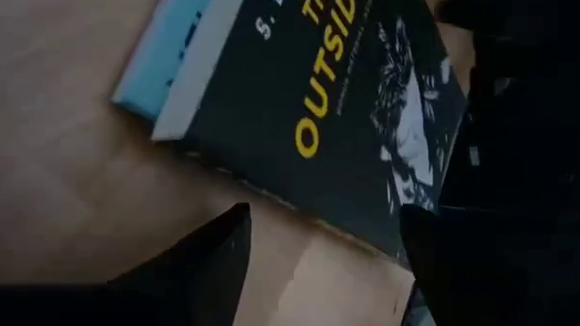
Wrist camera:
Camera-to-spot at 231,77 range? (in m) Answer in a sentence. That's 0.085 metres.
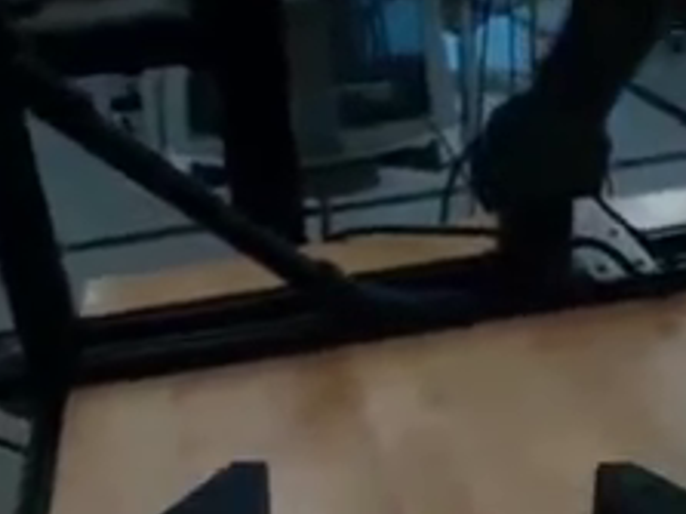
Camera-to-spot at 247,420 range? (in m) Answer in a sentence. That's 0.638 metres.
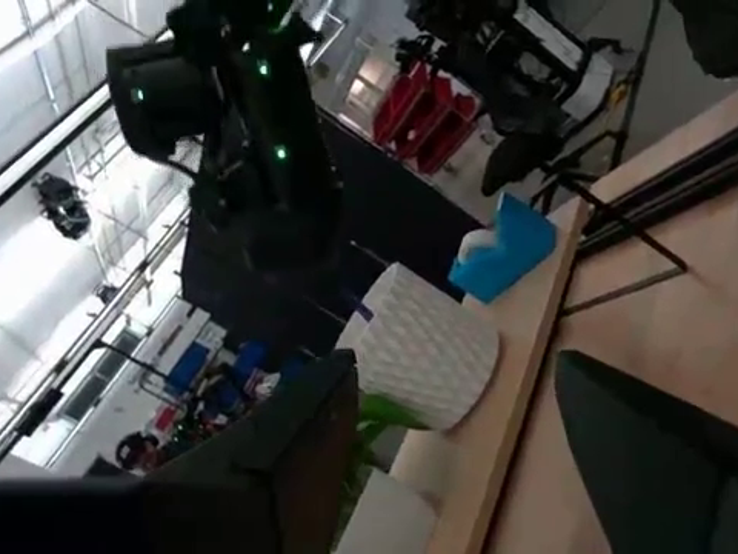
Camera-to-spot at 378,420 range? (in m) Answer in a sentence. That's 0.448 metres.
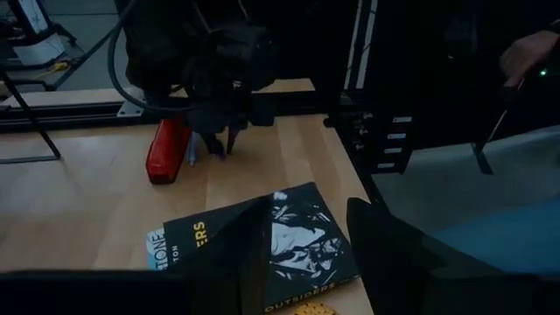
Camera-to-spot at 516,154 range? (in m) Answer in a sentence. That's 1.591 metres.
